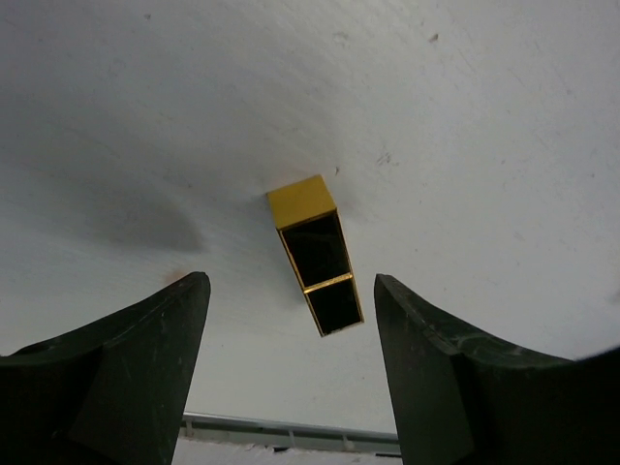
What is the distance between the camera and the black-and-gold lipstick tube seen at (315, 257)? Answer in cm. 14.7
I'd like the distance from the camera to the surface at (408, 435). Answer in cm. 9.6
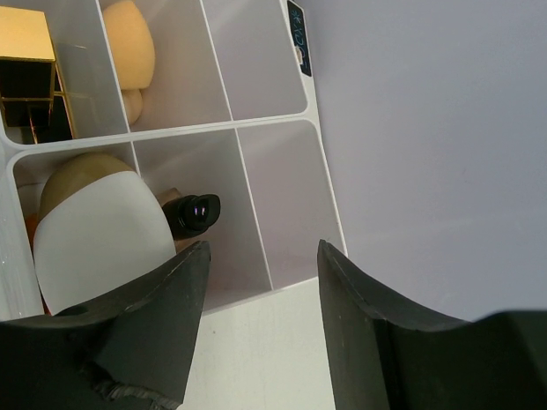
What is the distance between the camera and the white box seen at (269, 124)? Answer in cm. 20.0
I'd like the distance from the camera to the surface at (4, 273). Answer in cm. 19.1
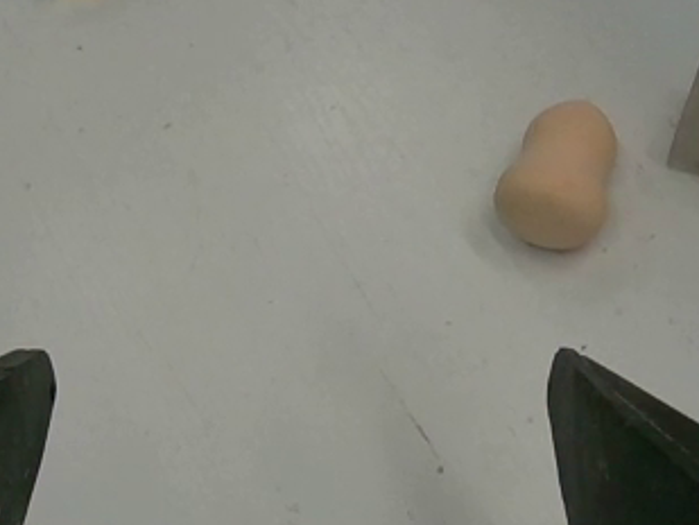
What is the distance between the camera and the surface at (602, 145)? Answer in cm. 31.1
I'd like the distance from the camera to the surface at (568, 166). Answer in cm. 30.0
